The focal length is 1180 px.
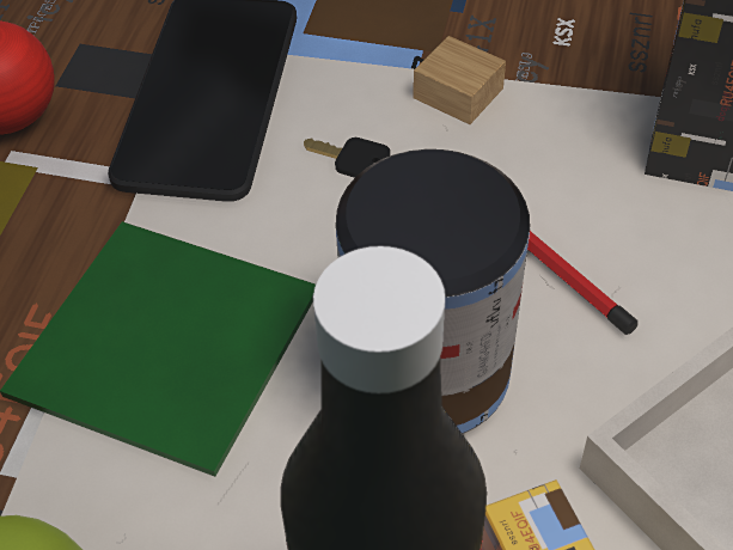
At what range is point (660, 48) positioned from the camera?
2.182 ft

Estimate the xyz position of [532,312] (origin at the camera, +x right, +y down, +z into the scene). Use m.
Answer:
(0.078, 0.018, 0.550)

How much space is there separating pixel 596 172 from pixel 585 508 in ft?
0.630

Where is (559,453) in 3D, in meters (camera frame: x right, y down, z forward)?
(0.083, 0.077, 0.504)

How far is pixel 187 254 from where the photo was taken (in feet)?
1.872

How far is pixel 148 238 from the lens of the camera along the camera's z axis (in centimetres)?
57.7

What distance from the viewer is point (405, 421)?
0.285 meters

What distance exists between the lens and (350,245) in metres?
0.437

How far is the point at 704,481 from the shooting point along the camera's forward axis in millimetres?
491

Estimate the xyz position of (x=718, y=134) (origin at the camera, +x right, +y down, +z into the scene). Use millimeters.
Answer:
(170, -68, 568)

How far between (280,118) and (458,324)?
0.234 meters

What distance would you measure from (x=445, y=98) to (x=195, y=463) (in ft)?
0.797

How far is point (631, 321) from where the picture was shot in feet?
1.757

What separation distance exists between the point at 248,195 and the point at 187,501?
17.3cm

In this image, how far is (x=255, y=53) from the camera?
65.5 centimetres

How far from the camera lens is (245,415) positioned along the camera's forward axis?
1.686 feet

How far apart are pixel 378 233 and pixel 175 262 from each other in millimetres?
162
